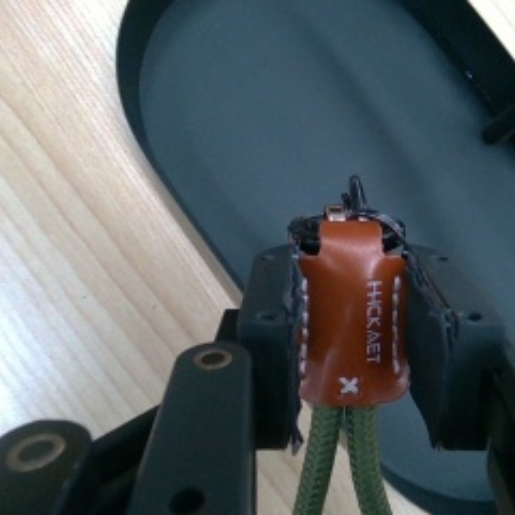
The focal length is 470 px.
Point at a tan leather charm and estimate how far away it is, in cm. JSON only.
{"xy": [352, 365], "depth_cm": 9.4}
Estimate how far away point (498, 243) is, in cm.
22.6
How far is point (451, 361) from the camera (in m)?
0.075
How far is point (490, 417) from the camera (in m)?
0.074
